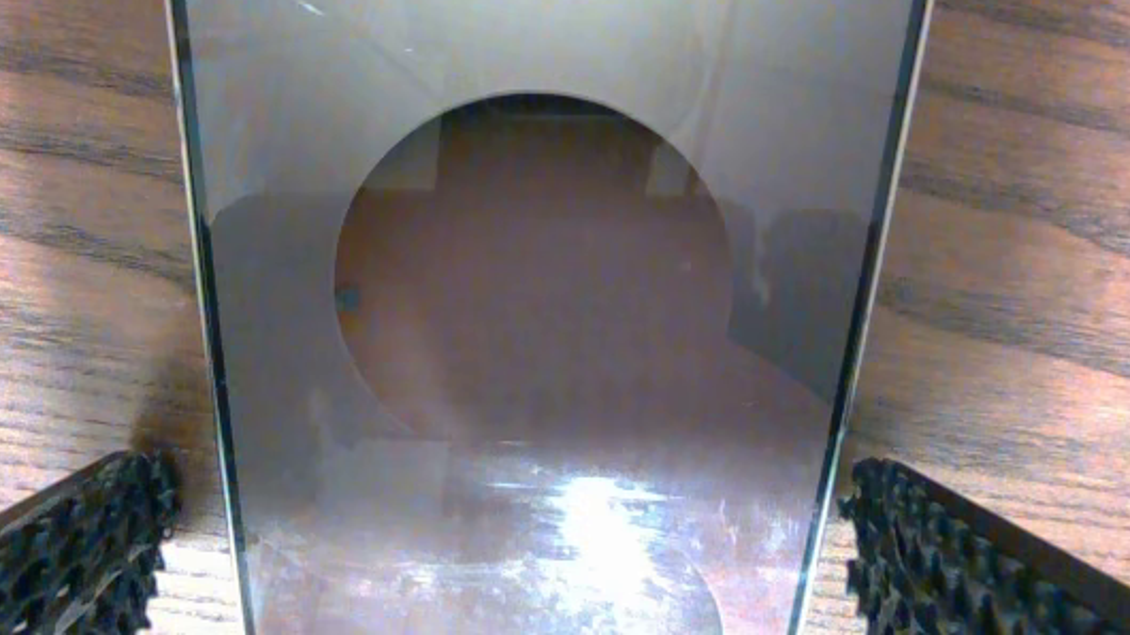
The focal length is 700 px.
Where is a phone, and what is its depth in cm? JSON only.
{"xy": [546, 77], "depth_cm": 8.0}
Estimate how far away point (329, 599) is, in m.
0.100
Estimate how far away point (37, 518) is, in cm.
7.4
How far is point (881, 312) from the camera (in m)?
0.091
